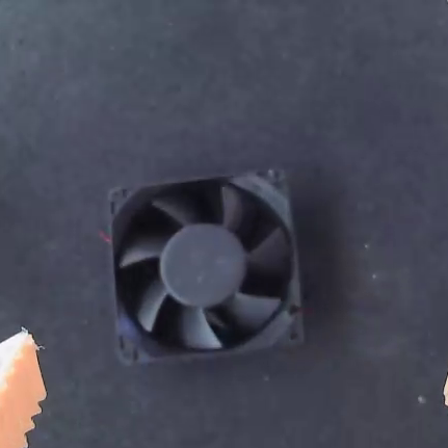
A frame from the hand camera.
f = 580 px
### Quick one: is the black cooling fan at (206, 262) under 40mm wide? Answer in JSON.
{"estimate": false}

